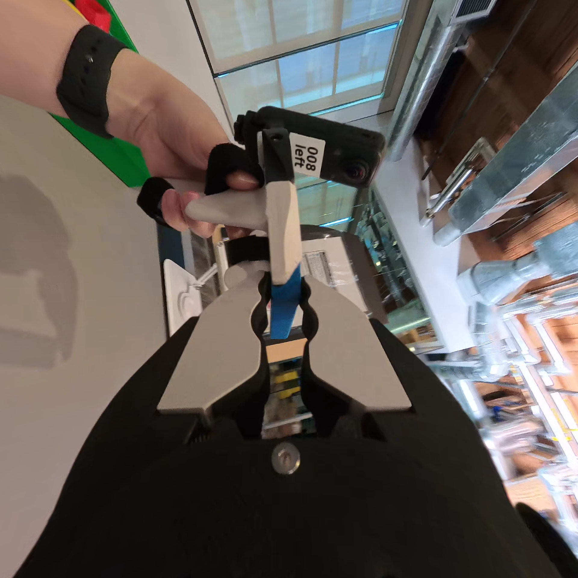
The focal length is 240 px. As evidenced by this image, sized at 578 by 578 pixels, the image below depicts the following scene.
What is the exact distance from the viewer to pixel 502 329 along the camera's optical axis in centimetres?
243.4

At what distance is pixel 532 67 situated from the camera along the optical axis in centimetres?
201.4

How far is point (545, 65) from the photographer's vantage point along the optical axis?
1990 millimetres

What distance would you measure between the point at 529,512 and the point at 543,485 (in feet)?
4.67

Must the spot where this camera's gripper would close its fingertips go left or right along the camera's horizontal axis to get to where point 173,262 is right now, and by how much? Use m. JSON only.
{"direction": "left", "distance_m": 0.277}

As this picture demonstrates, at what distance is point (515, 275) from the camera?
2.07 meters

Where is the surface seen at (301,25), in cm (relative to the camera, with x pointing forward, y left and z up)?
(236.5, -12.5, 257.0)

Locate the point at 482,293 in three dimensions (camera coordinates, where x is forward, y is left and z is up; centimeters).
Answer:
(241.6, -193.0, -4.0)

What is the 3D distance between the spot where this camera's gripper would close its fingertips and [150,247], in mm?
479

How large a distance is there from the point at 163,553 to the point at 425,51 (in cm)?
329.7

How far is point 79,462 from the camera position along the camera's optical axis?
53mm

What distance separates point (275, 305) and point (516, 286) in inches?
111.79

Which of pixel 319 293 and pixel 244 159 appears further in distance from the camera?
pixel 244 159

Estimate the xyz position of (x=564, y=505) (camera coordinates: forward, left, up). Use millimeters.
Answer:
(1938, -2200, -1731)

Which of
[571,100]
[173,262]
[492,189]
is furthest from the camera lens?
[492,189]

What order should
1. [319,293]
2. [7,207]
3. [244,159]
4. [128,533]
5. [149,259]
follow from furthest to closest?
[149,259] → [7,207] → [244,159] → [319,293] → [128,533]

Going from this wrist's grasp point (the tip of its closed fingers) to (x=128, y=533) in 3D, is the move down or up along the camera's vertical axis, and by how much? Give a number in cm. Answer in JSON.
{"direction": "down", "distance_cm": 4.8}

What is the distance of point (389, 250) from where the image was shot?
13.058 feet

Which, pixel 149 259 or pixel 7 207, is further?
pixel 149 259

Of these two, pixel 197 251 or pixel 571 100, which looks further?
pixel 571 100

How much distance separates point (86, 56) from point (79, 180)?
0.901 ft

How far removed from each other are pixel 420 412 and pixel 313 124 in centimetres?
21.0

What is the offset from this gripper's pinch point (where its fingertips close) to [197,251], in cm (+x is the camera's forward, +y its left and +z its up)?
(82.2, 36.3, 14.3)

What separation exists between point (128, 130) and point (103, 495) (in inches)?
8.95

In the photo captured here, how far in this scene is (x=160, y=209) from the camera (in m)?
0.18

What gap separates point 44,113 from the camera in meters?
0.33

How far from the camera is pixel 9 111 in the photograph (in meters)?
0.29
